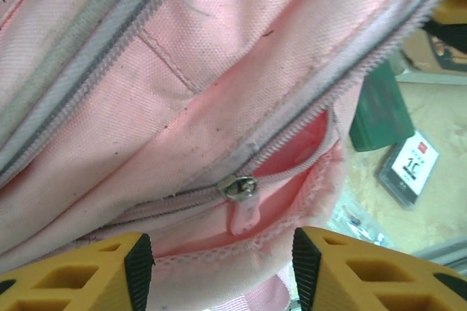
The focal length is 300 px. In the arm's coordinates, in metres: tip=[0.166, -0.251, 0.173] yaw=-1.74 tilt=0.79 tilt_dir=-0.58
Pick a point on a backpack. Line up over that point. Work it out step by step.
Backpack: pixel (166, 94)
Spot straight below the gripper: (195, 236)
Offset right in the picture ≈ -0.020 m
Offset up in the picture ≈ 0.045 m
Picture right, in the arm's axes = (cos(yaw), sin(yaw)) = (cos(-1.74), sin(-1.74)) = (-0.168, -0.986)
Picture up, in the arm's axes = (-sin(yaw), cos(yaw)) = (0.986, -0.168)
Move = offset right × picture right + offset up × picture up = -0.020 × (-0.168, -0.986) + 0.045 × (0.986, -0.168) = (0.048, 0.012) m
Target = tip + move = (0.166, -0.251) + (0.048, 0.012) = (0.214, -0.239) m
Distance to move = √(0.048² + 0.012²) = 0.049 m
Lined up to begin with (within 0.02 m)? 0.049 ≥ 0.02, so no
